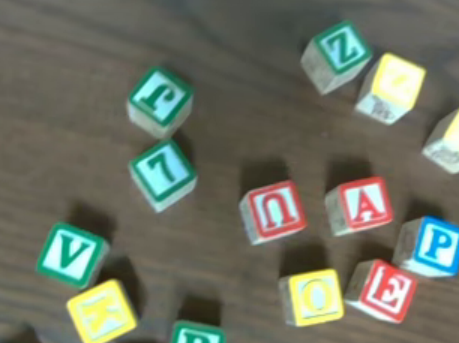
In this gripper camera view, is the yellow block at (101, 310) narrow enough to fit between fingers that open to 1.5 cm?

No

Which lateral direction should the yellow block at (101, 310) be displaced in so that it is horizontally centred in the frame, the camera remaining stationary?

Right

